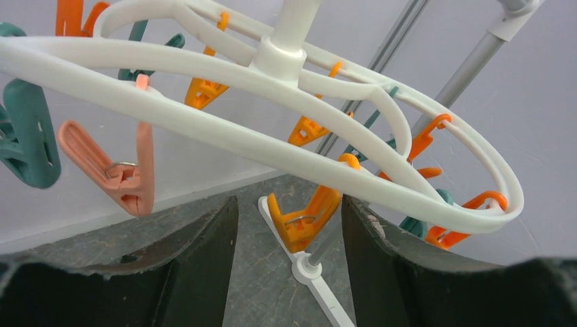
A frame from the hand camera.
Operator: Estimate the distance from the camera to the spot at pixel x=48, y=281.
Robot: 4 centimetres
Operator: depth of the spot at pixel x=486, y=95
Robot: 59 centimetres
Operator: What distance separates the spot at pixel x=401, y=258 from the camera?
Robot: 7 centimetres
Operator: How far off is the spot at pixel x=419, y=163 from whoever took this picture?
Robot: 71 centimetres
Operator: What's the depth to the spot at pixel x=208, y=206?
Robot: 63 centimetres
Operator: Need depth of the spot at pixel x=307, y=228 from the camera.
Robot: 14 centimetres
Operator: What's the distance to the spot at pixel x=360, y=38 from the camera position?
Robot: 63 centimetres
Operator: Estimate the real-world distance between the spot at pixel x=48, y=281 and the spot at pixel x=360, y=38.
Robot: 68 centimetres
